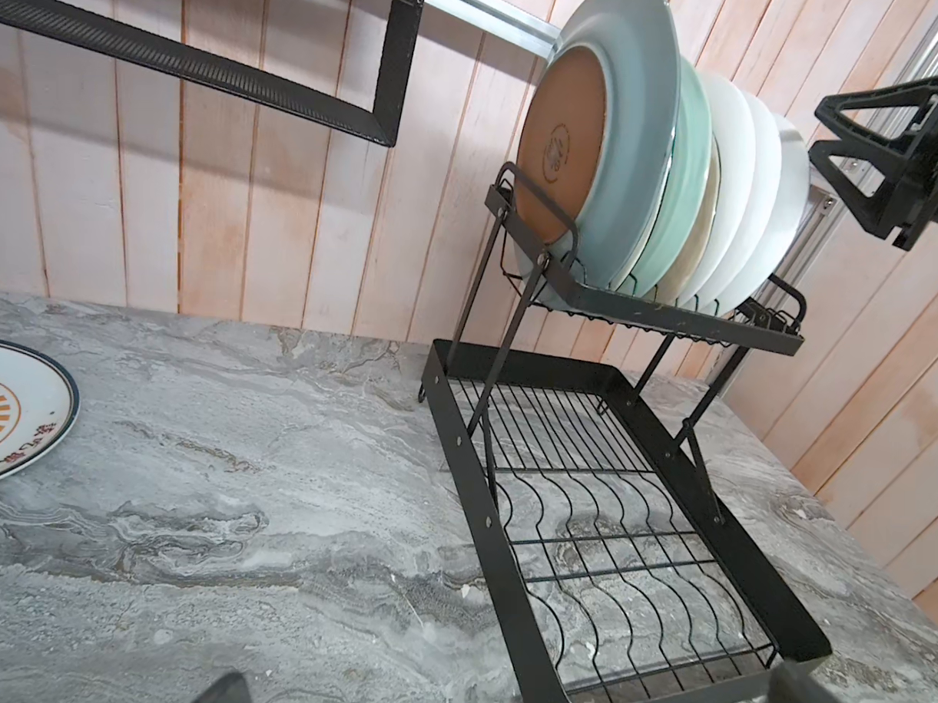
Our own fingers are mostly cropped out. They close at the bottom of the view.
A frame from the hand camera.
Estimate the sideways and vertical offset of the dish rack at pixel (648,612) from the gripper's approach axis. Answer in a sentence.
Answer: Move the gripper 14 cm to the right and 30 cm down.
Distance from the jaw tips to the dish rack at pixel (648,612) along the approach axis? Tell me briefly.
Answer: About 30 cm along the axis.
